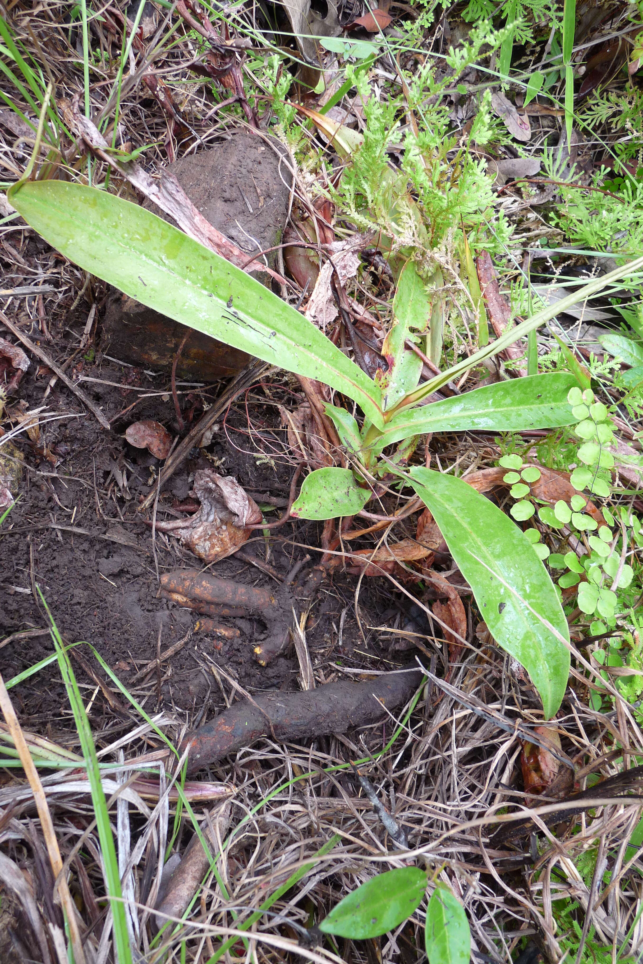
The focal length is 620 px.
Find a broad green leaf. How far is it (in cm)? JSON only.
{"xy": [186, 282], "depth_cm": 25.3}
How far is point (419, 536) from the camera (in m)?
0.312
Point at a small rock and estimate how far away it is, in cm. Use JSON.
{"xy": [235, 212], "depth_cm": 29.2}
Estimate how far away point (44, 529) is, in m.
0.282
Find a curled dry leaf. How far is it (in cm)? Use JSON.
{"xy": [344, 270], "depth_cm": 30.8}
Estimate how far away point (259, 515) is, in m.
0.310
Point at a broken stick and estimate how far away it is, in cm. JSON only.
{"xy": [300, 715], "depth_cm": 28.5}
